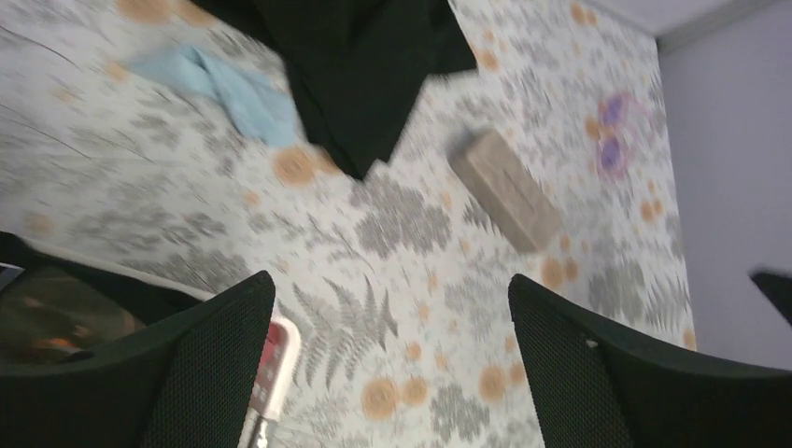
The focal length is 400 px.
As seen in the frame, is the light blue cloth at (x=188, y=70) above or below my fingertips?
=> above
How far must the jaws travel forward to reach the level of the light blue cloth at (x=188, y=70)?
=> 23.8 cm
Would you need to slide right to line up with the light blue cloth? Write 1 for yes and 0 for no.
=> 0
